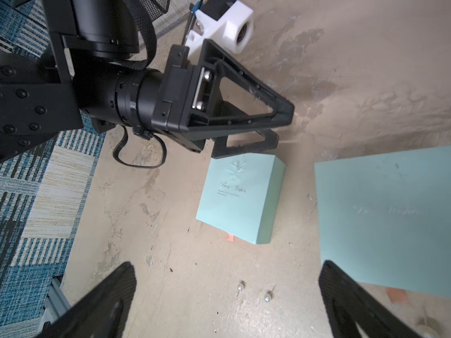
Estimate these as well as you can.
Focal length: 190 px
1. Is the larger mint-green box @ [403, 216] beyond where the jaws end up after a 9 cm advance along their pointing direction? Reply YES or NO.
NO.
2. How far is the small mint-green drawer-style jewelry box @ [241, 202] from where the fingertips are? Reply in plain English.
Roughly 14 cm.
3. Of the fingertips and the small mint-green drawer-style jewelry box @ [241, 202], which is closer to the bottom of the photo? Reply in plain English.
The fingertips are closer to the bottom edge than the small mint-green drawer-style jewelry box @ [241, 202].
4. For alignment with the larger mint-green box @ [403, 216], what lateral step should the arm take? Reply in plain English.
Best guess: 13 cm right.
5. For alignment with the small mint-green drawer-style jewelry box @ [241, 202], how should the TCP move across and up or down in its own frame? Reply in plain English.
Move the gripper 2 cm right and 5 cm down.
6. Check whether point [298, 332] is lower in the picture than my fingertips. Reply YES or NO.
YES.
